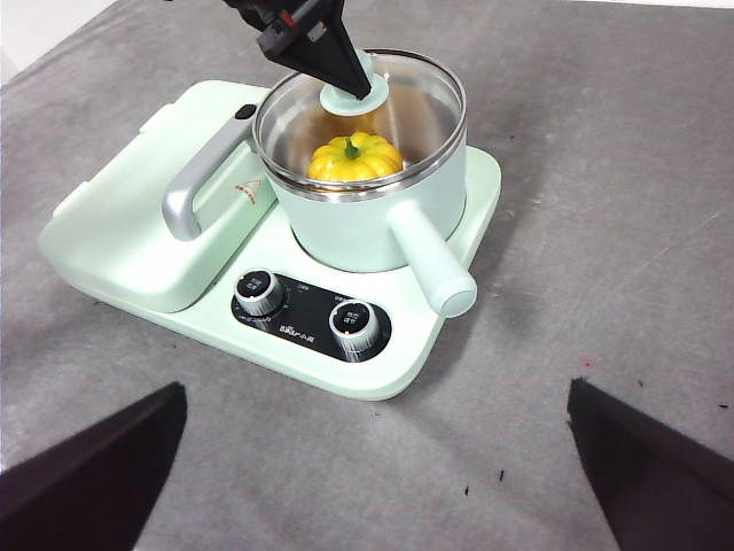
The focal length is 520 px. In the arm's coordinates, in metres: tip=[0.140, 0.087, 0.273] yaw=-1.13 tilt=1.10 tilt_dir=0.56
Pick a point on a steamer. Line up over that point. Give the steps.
Steamer: pixel (367, 224)
Spot straight below the gripper: below the picture
Gap right in the picture ~ -0.036 m
Gap up in the picture ~ 0.203 m
Picture right, in the arm's axes = (cos(yaw), sin(yaw)) = (cos(-1.13), sin(-1.13)) = (0.427, -0.904)
Picture up, in the arm's axes = (-sin(yaw), cos(yaw)) = (0.904, 0.427)
Move = gap right * picture right + gap up * picture up = -0.036 * (0.427, -0.904) + 0.203 * (0.904, 0.427) = (0.168, 0.119) m
New position = tip + move = (0.140, 0.087) + (0.168, 0.119) = (0.308, 0.206) m
Length of the move = sqrt(0.168**2 + 0.119**2) = 0.206 m
Lined up already (within 0.02 m)? 0.206 >= 0.02, so no
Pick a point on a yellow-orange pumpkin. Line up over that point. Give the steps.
Yellow-orange pumpkin: pixel (352, 158)
Spot straight below the gripper: below the picture
Gap right in the picture ~ -0.049 m
Gap up in the picture ~ 0.281 m
Picture right, in the arm's axes = (cos(yaw), sin(yaw)) = (cos(-1.13), sin(-1.13)) = (0.427, -0.904)
Picture up, in the arm's axes = (-sin(yaw), cos(yaw)) = (0.904, 0.427)
Move = gap right * picture right + gap up * picture up = -0.049 * (0.427, -0.904) + 0.281 * (0.904, 0.427) = (0.233, 0.164) m
New position = tip + move = (0.140, 0.087) + (0.233, 0.164) = (0.373, 0.251) m
Length of the move = sqrt(0.233**2 + 0.164**2) = 0.285 m
Lined up already (within 0.02 m)? 0.285 >= 0.02, so no
